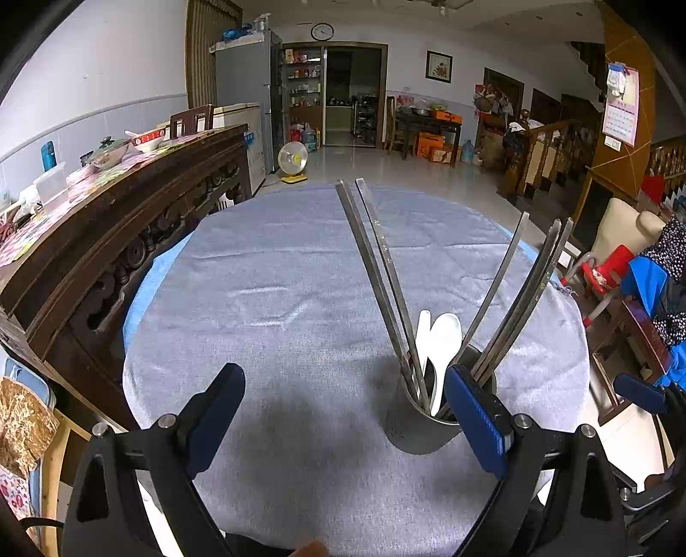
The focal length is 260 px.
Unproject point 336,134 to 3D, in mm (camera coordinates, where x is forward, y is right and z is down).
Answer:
(4187, -94, -2965)

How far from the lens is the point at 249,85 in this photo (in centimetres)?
192.6

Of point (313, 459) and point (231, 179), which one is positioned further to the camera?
point (231, 179)

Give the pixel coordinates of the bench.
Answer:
(636, 332)

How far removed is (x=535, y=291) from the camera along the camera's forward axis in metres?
0.152

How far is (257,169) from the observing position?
2.197m

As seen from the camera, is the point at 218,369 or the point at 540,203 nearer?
the point at 218,369

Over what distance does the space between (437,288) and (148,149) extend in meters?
0.789

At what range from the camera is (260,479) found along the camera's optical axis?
0.184 meters

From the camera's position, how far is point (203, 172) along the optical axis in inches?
22.01

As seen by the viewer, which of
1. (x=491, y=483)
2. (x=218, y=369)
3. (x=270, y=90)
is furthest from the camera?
(x=270, y=90)

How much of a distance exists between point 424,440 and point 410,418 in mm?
32

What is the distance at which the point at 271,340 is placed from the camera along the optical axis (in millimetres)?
301

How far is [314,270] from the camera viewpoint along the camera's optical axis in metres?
0.404

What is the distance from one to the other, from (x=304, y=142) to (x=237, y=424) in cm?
412.0

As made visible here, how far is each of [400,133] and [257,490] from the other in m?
4.500

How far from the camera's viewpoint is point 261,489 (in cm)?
17.7

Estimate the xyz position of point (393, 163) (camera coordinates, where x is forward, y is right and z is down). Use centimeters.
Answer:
(323.0, 71.0, -182.3)
